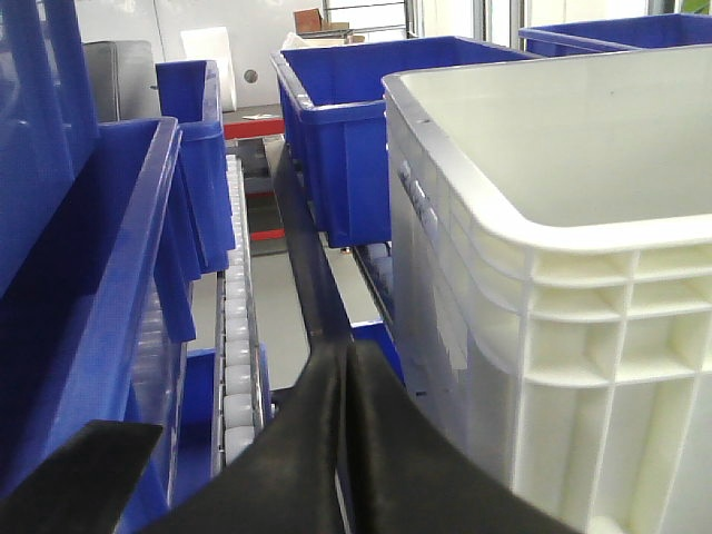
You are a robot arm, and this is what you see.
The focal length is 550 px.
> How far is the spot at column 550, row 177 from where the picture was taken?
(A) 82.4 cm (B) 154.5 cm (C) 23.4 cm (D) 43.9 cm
D
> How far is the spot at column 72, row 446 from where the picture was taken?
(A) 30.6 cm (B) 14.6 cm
B
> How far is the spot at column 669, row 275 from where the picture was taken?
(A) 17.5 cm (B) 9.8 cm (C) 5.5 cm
A
